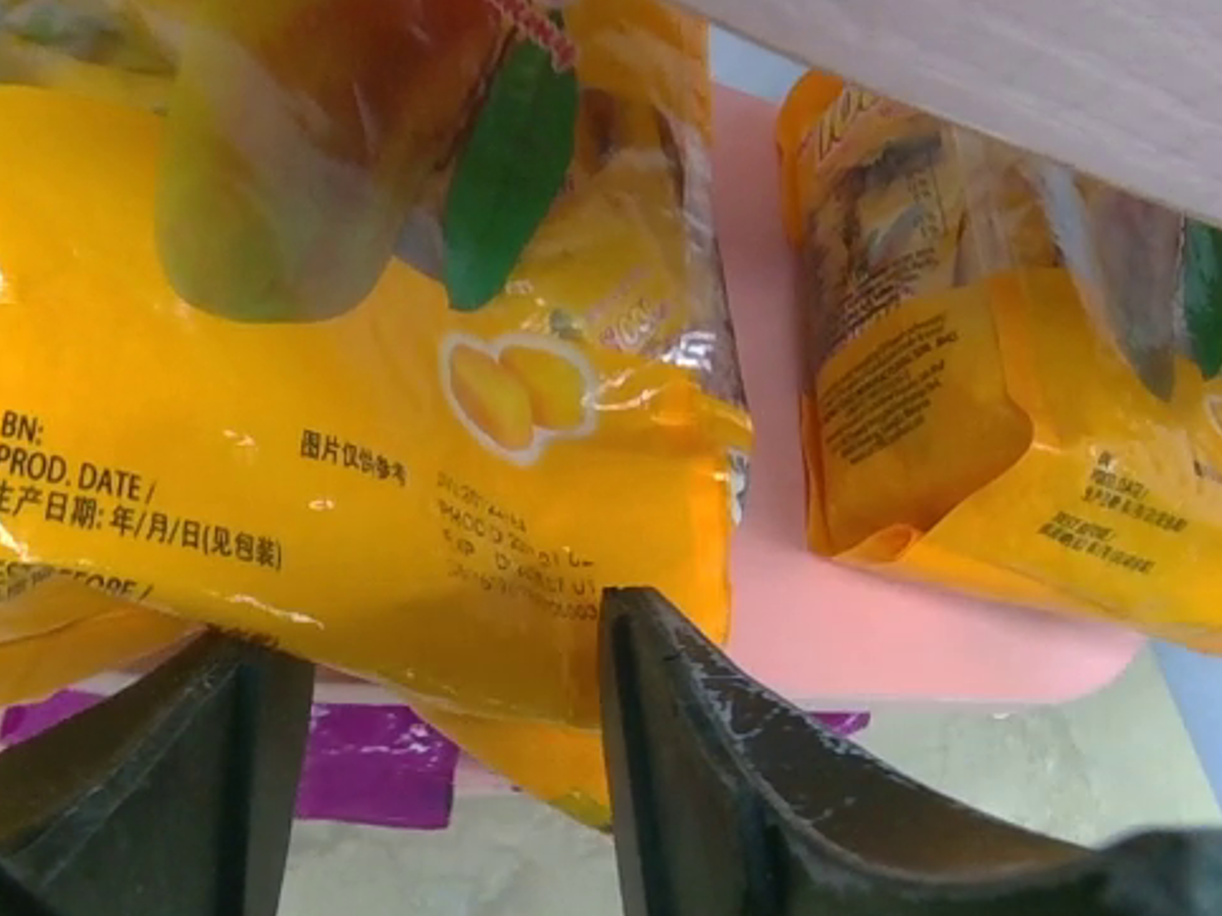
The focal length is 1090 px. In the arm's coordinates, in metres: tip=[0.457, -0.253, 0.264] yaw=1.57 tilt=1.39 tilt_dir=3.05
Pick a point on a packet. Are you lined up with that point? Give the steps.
Packet: pixel (1046, 482)
Spot straight below the gripper: (457, 614)
Error right in the picture: about 0.122 m
Error up in the picture: about 0.046 m
Picture right, in the arm's axes = (cos(yaw), sin(yaw)) = (cos(1.57), sin(1.57)) = (0.001, 1.000)
Picture up, in the arm's axes = (-sin(yaw), cos(yaw)) = (-1.000, 0.001)
Move = error right * picture right + error up * picture up = 0.122 * (0.001, 1.000) + 0.046 * (-1.000, 0.001) = (-0.046, 0.122) m
New position = tip + move = (0.457, -0.253) + (-0.046, 0.122) = (0.411, -0.131) m
Length of the move = sqrt((-0.046)^2 + 0.122^2) = 0.130 m
Lined up (within 0.02 m)? 0.130 >= 0.02, so no
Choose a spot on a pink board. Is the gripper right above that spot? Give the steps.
Pink board: pixel (858, 641)
Spot straight below the gripper: (457, 614)
Error right in the picture: about 0.128 m
Error up in the picture: about 0.033 m (as if seen from straight overhead; perspective puts the point's pixel below the landing spot)
Picture right, in the arm's axes = (cos(yaw), sin(yaw)) = (cos(1.57), sin(1.57)) = (0.001, 1.000)
Picture up, in the arm's axes = (-sin(yaw), cos(yaw)) = (-1.000, 0.001)
Move = error right * picture right + error up * picture up = 0.128 * (0.001, 1.000) + 0.033 * (-1.000, 0.001) = (-0.033, 0.128) m
New position = tip + move = (0.457, -0.253) + (-0.033, 0.128) = (0.424, -0.125) m
Length of the move = sqrt((-0.033)^2 + 0.128^2) = 0.132 m
Lined up (within 0.02 m)? 0.132 >= 0.02, so no
